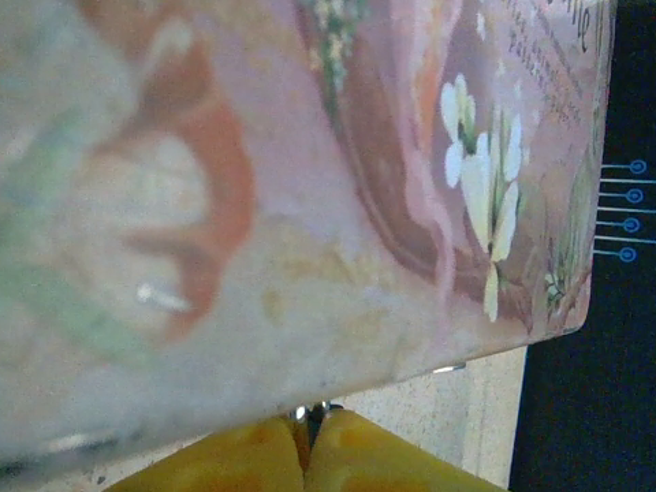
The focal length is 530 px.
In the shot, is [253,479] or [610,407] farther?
[610,407]

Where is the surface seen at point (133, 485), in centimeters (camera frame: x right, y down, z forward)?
(-2.4, 2.9, 6.4)

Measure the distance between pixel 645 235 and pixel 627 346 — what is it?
0.443 ft

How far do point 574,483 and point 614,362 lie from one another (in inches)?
5.93

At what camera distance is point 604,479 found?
63.3cm

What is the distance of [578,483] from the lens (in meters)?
0.64

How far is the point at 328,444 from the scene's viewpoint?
7.6cm

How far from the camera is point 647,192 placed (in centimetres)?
66.5

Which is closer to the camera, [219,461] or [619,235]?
[219,461]

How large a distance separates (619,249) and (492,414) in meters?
0.30

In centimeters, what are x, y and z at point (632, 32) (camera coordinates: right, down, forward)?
(39.6, -27.9, 70.7)

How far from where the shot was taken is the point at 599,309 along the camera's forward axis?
0.67 metres

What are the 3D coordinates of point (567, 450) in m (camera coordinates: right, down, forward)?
(0.289, 0.247, 0.656)

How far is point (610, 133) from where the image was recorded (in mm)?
698

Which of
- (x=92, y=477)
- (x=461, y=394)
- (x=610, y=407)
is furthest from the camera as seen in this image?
(x=610, y=407)

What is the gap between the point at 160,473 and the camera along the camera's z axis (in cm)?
6.7

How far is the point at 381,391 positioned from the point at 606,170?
55.8cm

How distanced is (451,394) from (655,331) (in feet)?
1.27

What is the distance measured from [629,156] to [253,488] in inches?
29.08

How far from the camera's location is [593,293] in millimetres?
673

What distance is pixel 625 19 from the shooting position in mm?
714

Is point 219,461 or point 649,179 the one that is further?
point 649,179

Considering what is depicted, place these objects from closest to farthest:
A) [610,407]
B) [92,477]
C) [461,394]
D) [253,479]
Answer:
[253,479] → [92,477] → [461,394] → [610,407]
